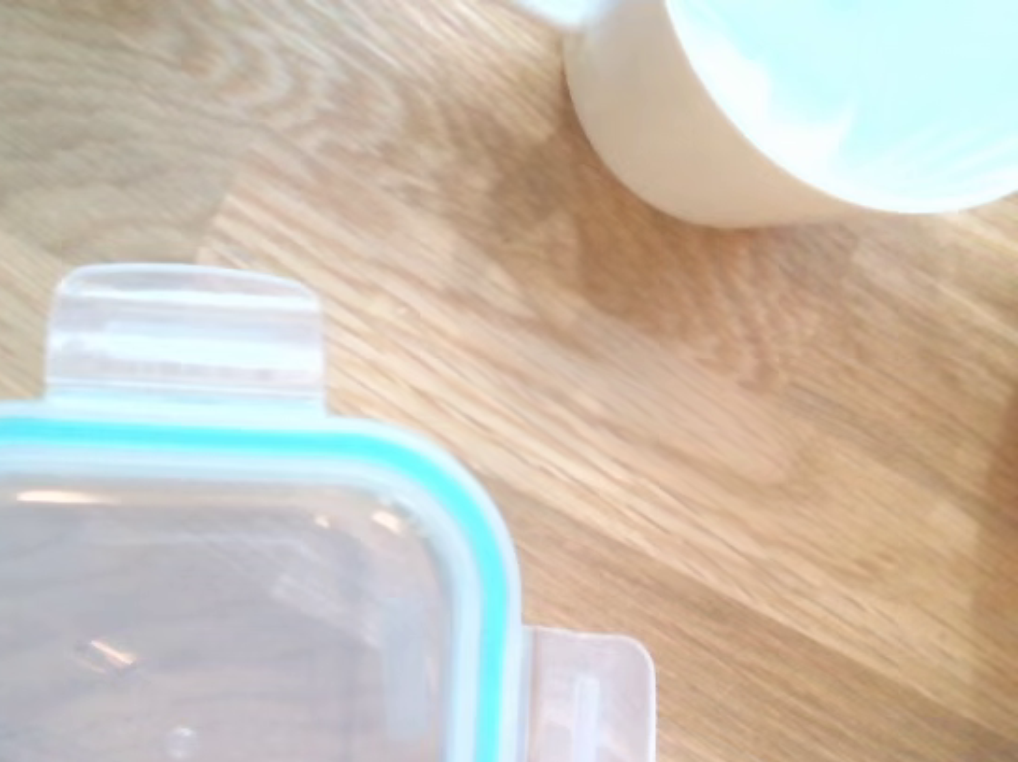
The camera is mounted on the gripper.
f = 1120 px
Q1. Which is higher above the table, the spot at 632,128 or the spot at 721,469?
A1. the spot at 632,128

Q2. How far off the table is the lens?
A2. 0.272 meters

